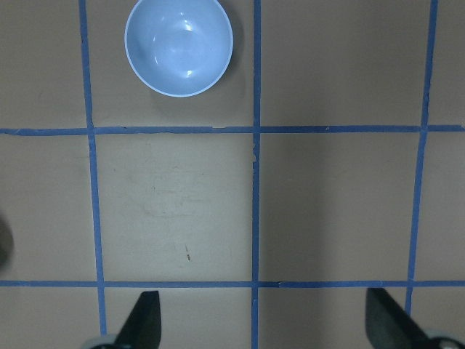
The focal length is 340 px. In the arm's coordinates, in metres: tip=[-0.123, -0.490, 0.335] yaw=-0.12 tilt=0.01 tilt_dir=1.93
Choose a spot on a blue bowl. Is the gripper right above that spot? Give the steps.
Blue bowl: at (178, 40)
Spot straight below the gripper: (245, 189)
Error right in the image: about -0.089 m
Error up in the image: about 0.210 m
Image right, in the arm's axes = (cos(yaw), sin(yaw)) = (cos(-0.12), sin(-0.12)) = (0.993, -0.120)
Image up, in the arm's axes = (-sin(yaw), cos(yaw)) = (0.120, 0.993)
Move = error right * image right + error up * image up = -0.089 * (0.993, -0.120) + 0.210 * (0.120, 0.993) = (-0.063, 0.219) m
Goal = tip + move = (-0.123, -0.490) + (-0.063, 0.219) = (-0.186, -0.271) m
Distance to move = sqrt((-0.063)^2 + 0.219^2) = 0.228 m
Lined up (within 0.02 m)? 0.228 >= 0.02, so no
